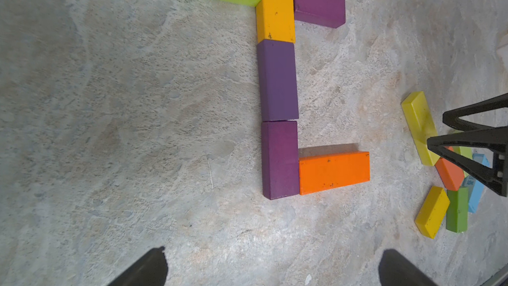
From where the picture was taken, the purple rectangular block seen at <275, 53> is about 0.179 metres away.
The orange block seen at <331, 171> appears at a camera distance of 0.206 metres.
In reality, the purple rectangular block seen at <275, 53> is 0.030 metres wide.
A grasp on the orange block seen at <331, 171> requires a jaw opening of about 0.029 metres.
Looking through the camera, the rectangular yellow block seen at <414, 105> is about 0.268 metres away.
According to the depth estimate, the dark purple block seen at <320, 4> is 0.200 metres from the camera.
